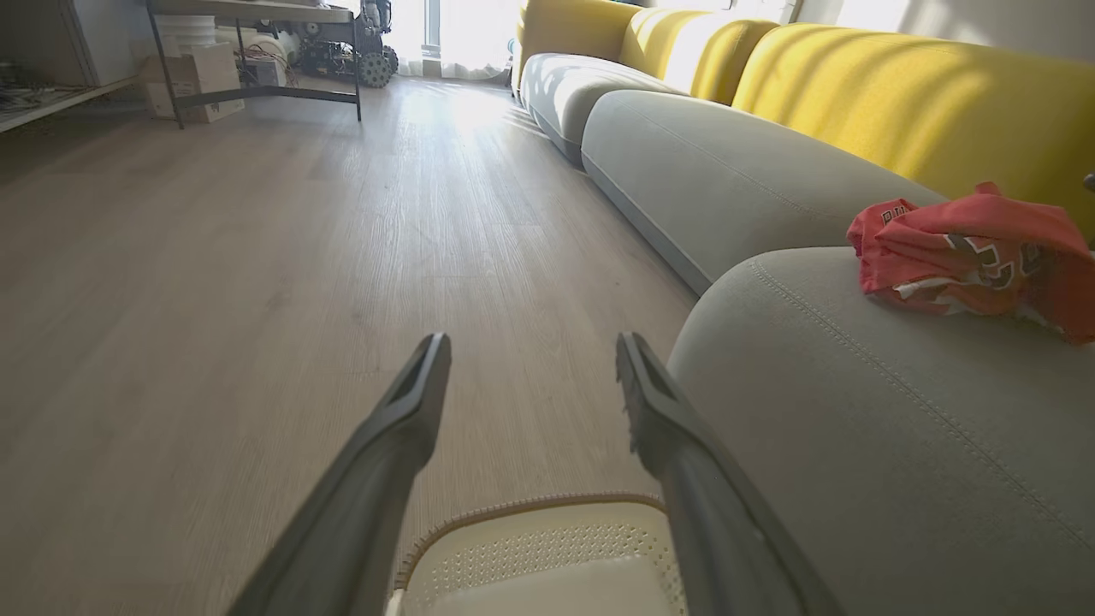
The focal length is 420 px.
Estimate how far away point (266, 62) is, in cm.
220.3
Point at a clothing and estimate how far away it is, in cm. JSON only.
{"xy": [966, 256], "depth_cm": 38.7}
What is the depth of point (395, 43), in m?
3.32
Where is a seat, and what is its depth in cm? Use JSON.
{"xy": [855, 445], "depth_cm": 39.2}
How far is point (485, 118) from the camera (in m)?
2.49
